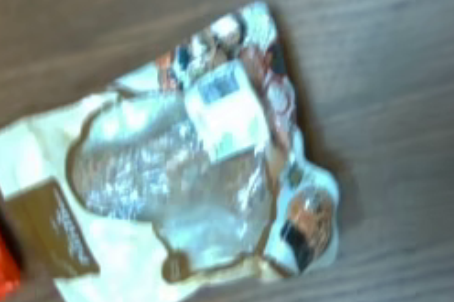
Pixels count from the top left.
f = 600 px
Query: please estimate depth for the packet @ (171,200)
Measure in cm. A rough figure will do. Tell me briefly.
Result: The packet @ (171,200) sits 36 centimetres from the camera.
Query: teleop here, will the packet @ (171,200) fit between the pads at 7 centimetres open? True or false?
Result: false
